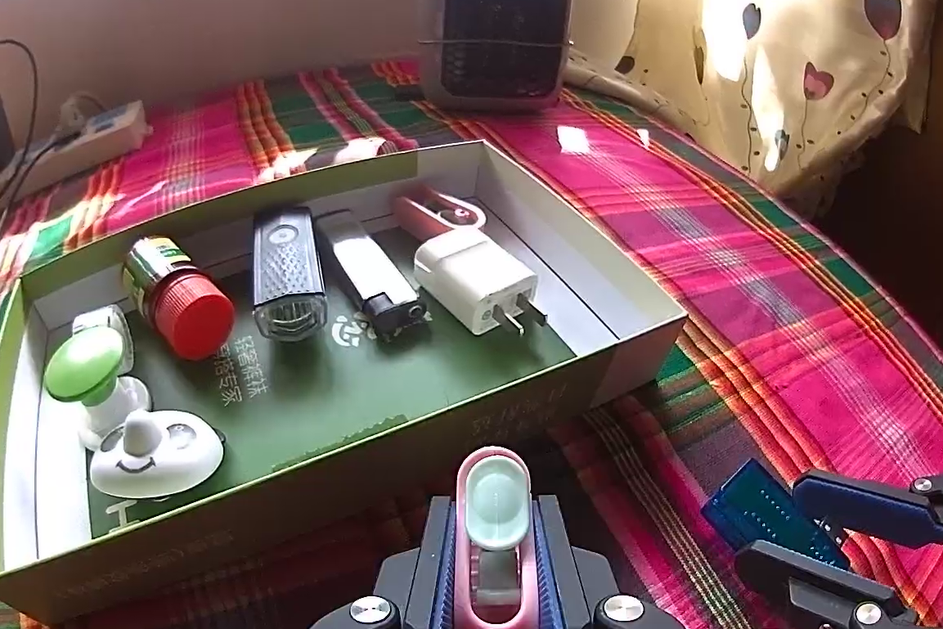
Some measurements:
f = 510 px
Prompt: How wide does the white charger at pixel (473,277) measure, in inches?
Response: approximately 1.9in

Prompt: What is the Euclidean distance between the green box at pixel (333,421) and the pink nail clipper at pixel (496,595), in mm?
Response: approximately 88mm

